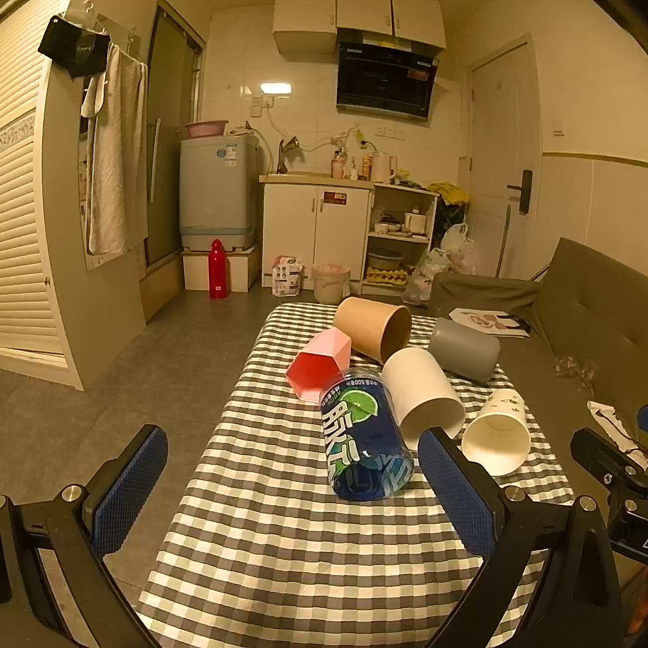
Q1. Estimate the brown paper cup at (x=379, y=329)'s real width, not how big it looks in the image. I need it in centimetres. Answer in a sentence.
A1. Side to side, the width of the brown paper cup at (x=379, y=329) is about 7.3 centimetres.

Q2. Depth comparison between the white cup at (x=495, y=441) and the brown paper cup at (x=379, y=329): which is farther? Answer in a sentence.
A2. Measured from the camera, the farther of the white cup at (x=495, y=441) and the brown paper cup at (x=379, y=329) is the brown paper cup.

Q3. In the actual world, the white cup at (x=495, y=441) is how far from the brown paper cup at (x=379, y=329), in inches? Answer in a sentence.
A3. The segment joining the white cup at (x=495, y=441) and the brown paper cup at (x=379, y=329) has a length of 7.8 inches.

